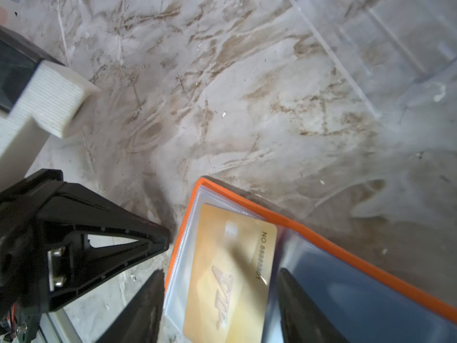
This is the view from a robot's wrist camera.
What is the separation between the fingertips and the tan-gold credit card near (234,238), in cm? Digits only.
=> 2.6
